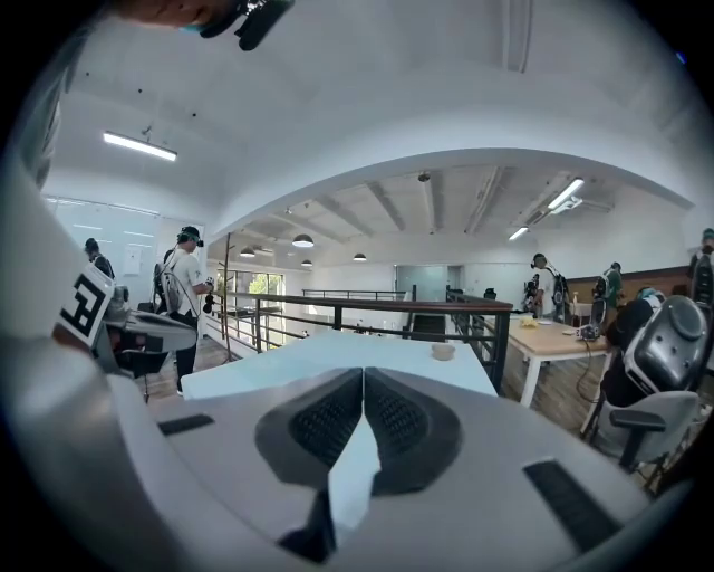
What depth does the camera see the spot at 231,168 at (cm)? Looks like 266.2 cm.
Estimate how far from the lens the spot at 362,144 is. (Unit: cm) It's roughly 134.3 cm from the lens.
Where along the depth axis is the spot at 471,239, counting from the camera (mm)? Estimated at 5415 mm.
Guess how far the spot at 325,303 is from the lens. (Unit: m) Roughly 1.486 m from the viewpoint.
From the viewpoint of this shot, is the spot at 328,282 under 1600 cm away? Yes
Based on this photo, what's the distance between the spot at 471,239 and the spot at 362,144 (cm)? 564.9 cm
